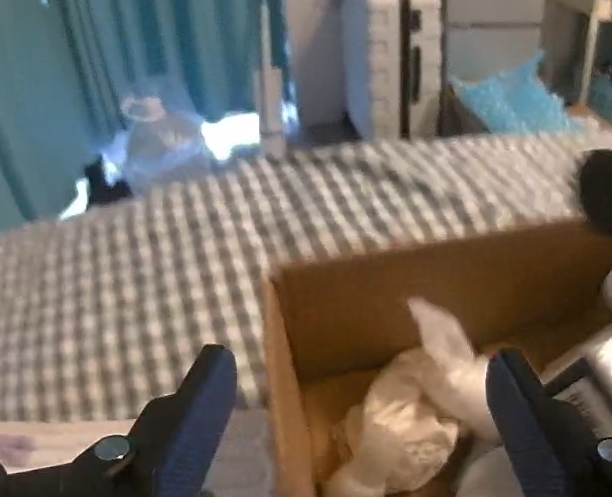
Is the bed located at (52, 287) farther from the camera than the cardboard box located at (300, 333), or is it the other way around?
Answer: bed
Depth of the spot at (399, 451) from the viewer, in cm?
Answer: 21.4
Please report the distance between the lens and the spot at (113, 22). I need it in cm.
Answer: 170.4
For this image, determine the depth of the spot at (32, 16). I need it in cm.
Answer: 138.2
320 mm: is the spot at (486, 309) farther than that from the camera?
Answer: No.
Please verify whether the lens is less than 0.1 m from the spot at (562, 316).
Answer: No.
